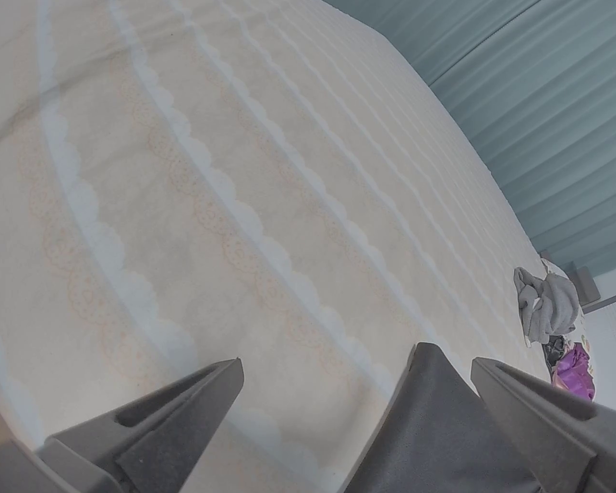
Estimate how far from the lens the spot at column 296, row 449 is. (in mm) About 112mm.
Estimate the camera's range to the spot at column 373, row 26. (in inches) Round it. About 48in.
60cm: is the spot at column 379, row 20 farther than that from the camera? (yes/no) Yes.
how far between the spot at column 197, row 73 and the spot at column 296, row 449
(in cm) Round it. About 28cm.
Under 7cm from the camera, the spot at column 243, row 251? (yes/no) No.
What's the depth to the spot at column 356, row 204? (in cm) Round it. About 23cm.
